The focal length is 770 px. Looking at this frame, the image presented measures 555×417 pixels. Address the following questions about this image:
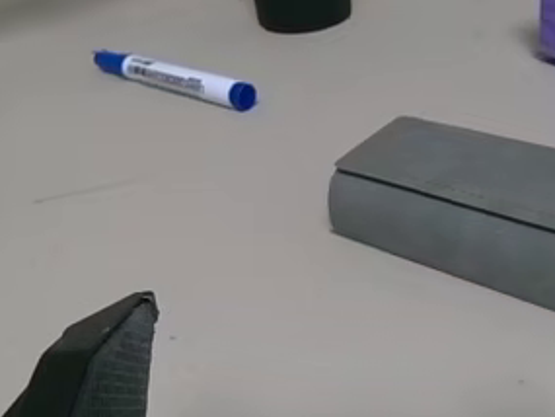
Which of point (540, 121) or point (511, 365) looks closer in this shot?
point (511, 365)

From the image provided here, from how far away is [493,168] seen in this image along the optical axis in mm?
249

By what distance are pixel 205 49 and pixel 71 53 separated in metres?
0.094

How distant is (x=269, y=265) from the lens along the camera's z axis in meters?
0.272

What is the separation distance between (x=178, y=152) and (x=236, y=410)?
0.174m

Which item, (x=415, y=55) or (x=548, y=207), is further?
(x=415, y=55)

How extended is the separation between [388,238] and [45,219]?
0.147 meters

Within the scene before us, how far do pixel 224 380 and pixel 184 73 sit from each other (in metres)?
0.227

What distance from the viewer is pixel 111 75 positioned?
0.463m

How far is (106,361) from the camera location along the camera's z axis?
4.21 inches

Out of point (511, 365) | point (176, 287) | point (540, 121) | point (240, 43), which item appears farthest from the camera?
point (240, 43)

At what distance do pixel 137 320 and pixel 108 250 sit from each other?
179 millimetres

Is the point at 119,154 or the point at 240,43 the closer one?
the point at 119,154

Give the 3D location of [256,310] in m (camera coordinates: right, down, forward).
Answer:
(-0.007, 0.034, 0.251)

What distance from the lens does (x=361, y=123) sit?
0.363m

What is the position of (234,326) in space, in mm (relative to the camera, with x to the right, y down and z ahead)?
(-14, 38, 245)

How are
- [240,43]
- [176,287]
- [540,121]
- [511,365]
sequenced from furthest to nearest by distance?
[240,43], [540,121], [176,287], [511,365]

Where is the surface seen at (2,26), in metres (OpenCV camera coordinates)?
(-0.201, -0.133, 0.585)

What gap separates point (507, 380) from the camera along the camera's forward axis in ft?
0.674

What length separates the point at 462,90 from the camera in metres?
0.379

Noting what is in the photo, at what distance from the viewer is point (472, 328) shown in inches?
8.95

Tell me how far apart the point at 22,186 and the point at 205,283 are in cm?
12.9

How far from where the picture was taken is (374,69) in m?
0.417
